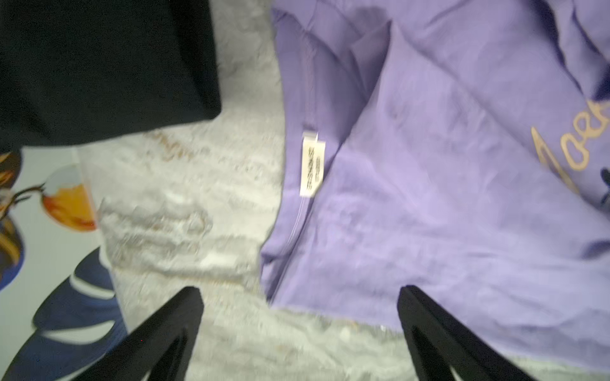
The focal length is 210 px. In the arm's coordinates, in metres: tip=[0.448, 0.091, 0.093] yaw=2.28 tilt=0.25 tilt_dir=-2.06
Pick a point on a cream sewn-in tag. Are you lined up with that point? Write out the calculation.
Cream sewn-in tag: pixel (312, 165)
Where the gripper would land: (309, 219)
Gap right in the image: about 0.001 m
Gap up in the image: about 0.043 m
Image right, in the arm's axes = (cos(yaw), sin(yaw)) = (cos(2.28), sin(2.28)) = (-0.651, 0.759)
Image up, in the arm's axes = (-sin(yaw), cos(yaw)) = (-0.759, -0.651)
Move = gap right * image right + gap up * image up = 0.001 * (-0.651, 0.759) + 0.043 * (-0.759, -0.651) = (-0.033, -0.027) m
Goal = tip + move = (0.448, 0.091) + (-0.033, -0.027) = (0.415, 0.064) m
Distance to move = sqrt((-0.033)^2 + (-0.027)^2) = 0.043 m
Lined up (within 0.02 m)? 0.043 >= 0.02, so no
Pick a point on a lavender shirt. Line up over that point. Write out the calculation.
Lavender shirt: pixel (439, 97)
Where the gripper would land: (309, 219)
Gap right in the image: about 0.086 m
Gap up in the image: about 0.088 m
Image right, in the arm's axes = (cos(yaw), sin(yaw)) = (cos(2.28), sin(2.28)) = (-0.651, 0.759)
Image up, in the arm's axes = (-sin(yaw), cos(yaw)) = (-0.759, -0.651)
Move = gap right * image right + gap up * image up = 0.086 * (-0.651, 0.759) + 0.088 * (-0.759, -0.651) = (-0.123, 0.008) m
Goal = tip + move = (0.448, 0.091) + (-0.123, 0.008) = (0.325, 0.099) m
Distance to move = sqrt((-0.123)^2 + 0.008^2) = 0.123 m
Lined up already (within 0.02 m)? 0.123 >= 0.02, so no
